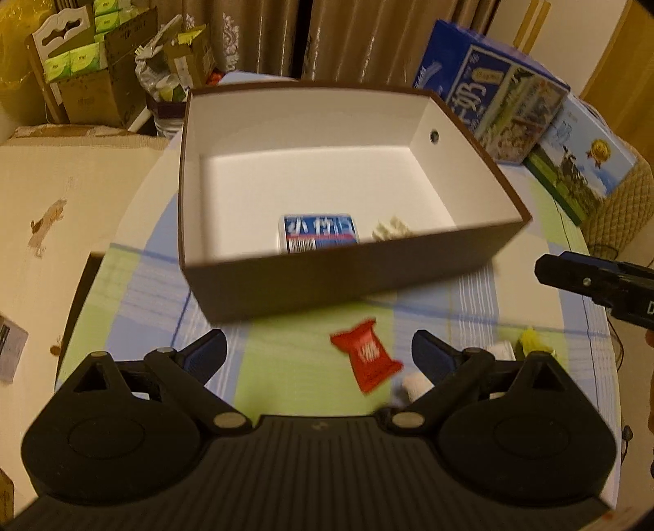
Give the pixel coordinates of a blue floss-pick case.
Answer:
(318, 231)

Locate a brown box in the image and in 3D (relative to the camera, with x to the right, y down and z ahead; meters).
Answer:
(327,281), at (0.006, 0.019, 0.258)

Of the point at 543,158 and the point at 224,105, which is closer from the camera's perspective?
the point at 224,105

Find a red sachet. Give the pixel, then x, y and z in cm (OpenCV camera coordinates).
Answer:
(365,355), at (4.2, 9.0, 27.2)

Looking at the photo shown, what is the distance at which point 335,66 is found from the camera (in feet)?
4.247

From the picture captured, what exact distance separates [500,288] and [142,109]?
50.44 inches

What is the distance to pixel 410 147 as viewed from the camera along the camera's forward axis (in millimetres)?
475

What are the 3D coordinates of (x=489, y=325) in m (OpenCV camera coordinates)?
(0.211, 0.083, 0.333)

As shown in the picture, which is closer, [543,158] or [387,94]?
[387,94]

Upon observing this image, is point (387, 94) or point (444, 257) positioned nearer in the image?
point (444, 257)

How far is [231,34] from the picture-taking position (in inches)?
47.98

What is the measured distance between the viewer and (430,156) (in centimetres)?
43.0

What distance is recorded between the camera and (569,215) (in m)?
0.487

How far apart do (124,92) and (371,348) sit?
1129 mm

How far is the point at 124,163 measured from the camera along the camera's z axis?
2.426ft

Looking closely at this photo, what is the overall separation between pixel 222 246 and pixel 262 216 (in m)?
0.062

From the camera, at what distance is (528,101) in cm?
38.0

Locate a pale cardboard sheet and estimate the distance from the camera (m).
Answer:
(61, 213), 0.618 m

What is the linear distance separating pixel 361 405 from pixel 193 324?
183 millimetres

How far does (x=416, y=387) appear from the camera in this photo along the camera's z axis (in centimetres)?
23.3

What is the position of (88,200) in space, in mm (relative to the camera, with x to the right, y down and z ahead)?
(-644, -164, 654)
